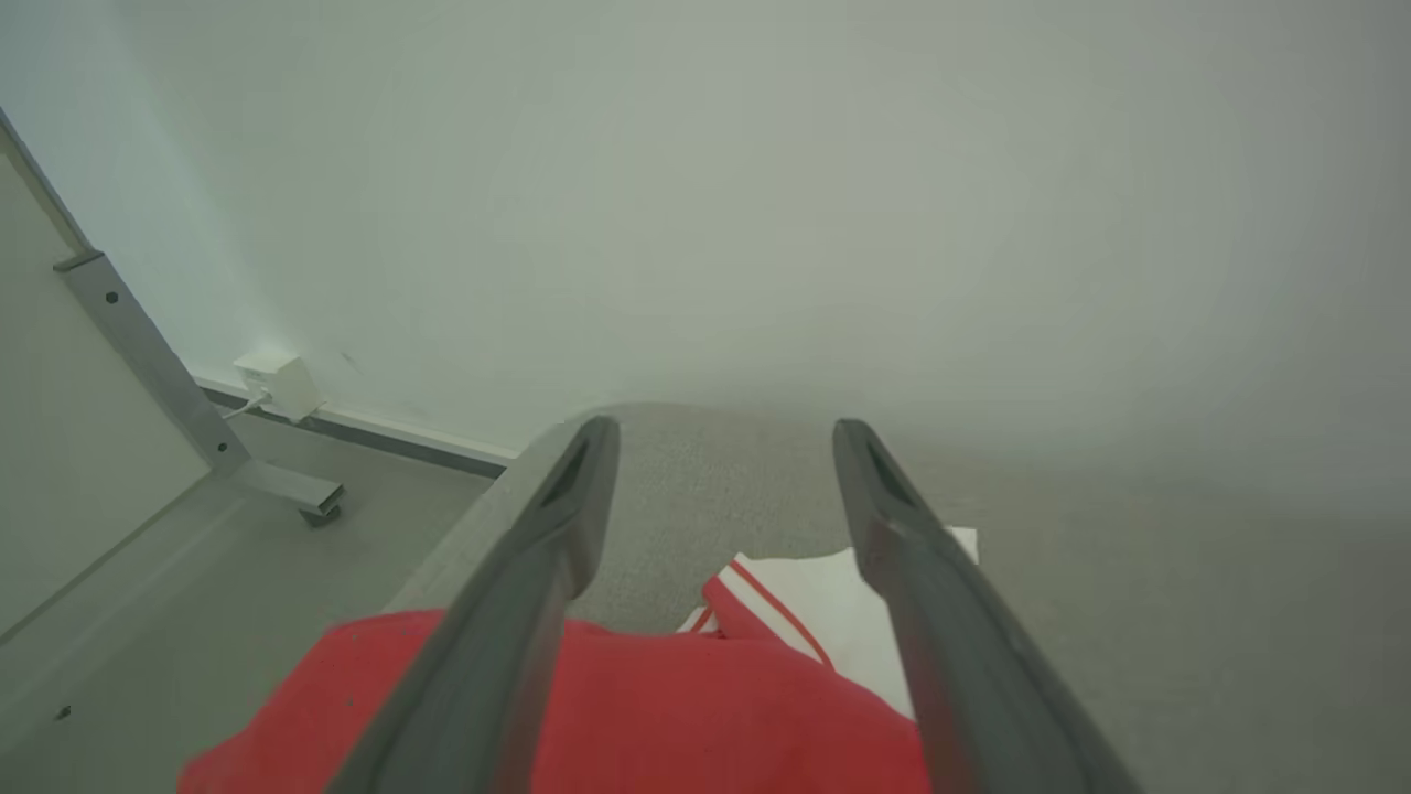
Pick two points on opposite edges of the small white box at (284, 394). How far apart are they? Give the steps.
Actual span ≈ 10.3 cm
Edge pixels: (262, 352), (298, 420)
Span in the image = √((298 − 262)² + (420 − 352)²) = 77 px
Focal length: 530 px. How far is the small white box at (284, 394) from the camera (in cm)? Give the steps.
Depth = focal length × actual span / span in the image = 530 × 10.3 / 77 = 70.9 cm
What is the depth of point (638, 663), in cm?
18.3
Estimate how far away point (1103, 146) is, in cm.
33.4
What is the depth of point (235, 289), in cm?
64.1
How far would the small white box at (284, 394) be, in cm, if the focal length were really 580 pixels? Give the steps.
Depth = focal length × actual span / span in the image = 580 × 10.3 / 77 = 77.6 cm
